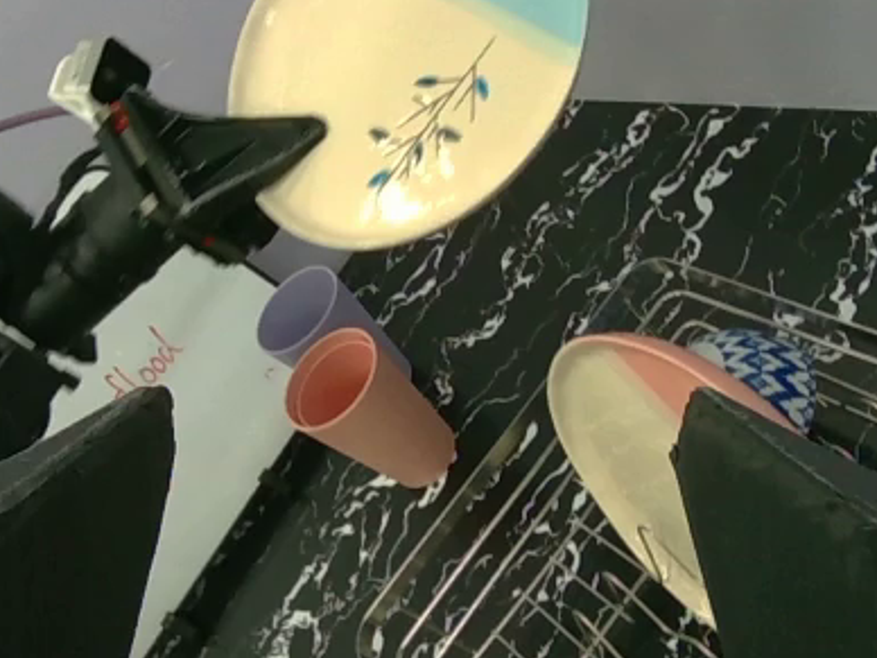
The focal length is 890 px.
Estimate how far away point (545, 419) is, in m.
0.683
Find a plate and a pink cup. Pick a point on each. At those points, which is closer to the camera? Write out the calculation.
Plate: pixel (421, 21), depth ≈ 43.8 cm
Pink cup: pixel (344, 360), depth ≈ 68.7 cm
Comparison: 43.8 < 68.7
Closer to the camera: plate
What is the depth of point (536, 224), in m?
0.820
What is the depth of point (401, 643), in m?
0.637
